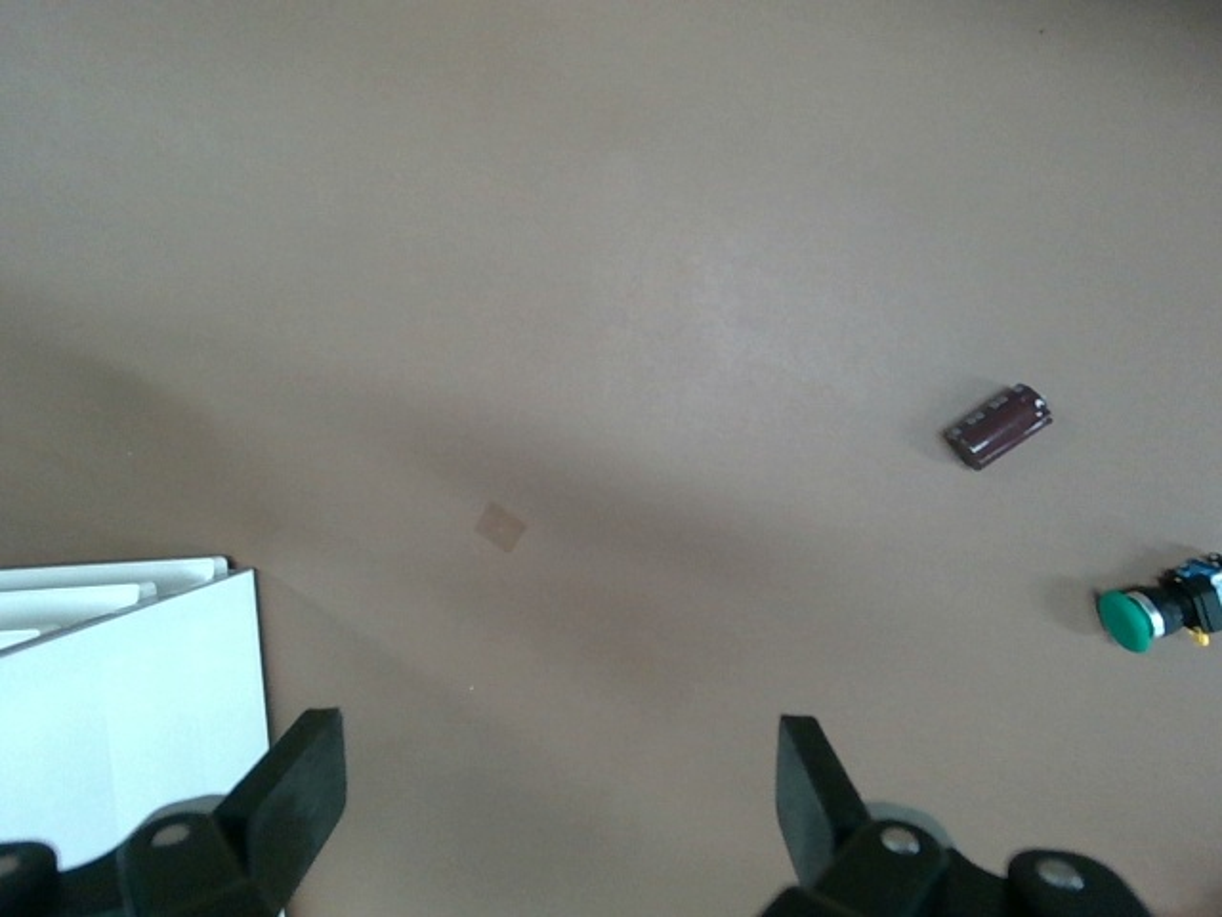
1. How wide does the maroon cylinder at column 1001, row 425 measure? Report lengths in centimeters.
3.0cm.
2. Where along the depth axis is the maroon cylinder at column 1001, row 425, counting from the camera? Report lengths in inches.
17.1in.
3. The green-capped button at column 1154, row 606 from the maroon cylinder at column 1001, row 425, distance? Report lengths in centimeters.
14.1cm.
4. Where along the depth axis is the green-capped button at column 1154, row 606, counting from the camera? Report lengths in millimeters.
433mm.
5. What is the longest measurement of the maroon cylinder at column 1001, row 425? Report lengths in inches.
2.3in.
